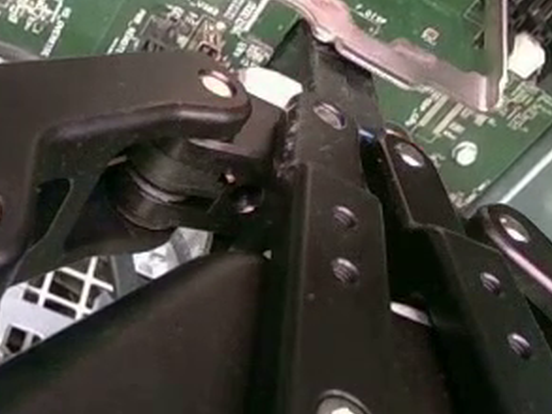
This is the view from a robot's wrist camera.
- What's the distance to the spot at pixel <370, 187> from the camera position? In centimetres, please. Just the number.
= 12
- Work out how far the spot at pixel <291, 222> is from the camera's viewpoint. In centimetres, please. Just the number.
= 9
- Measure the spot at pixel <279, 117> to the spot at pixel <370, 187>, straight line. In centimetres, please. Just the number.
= 2
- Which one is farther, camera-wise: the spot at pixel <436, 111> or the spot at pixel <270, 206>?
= spot at pixel <436, 111>
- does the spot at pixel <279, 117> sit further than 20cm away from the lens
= No.
